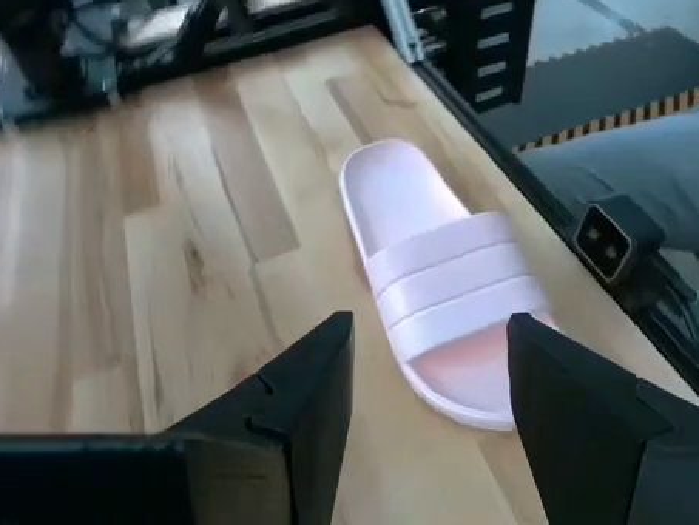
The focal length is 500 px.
Quick sanity check: is the slide at 445,284 closer than 0.5 meters to the end effector tips? Answer in JSON.
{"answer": true}
